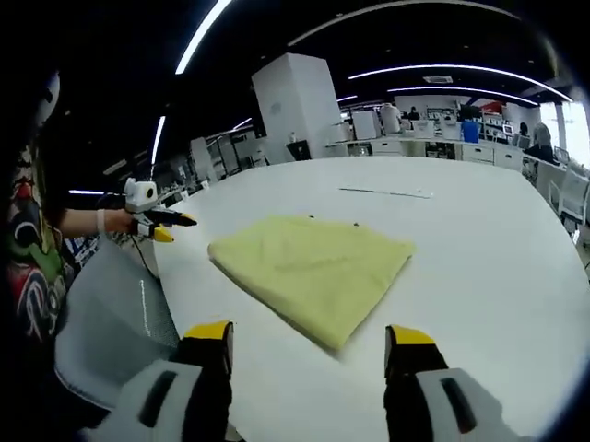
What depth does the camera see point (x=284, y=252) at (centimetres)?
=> 34.8 centimetres
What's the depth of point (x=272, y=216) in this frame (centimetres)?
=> 50.9 centimetres
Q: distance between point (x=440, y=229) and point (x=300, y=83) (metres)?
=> 3.060 metres
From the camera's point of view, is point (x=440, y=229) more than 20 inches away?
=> nope
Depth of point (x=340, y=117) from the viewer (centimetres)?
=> 304.2 centimetres
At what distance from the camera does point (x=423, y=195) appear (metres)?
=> 0.443 metres
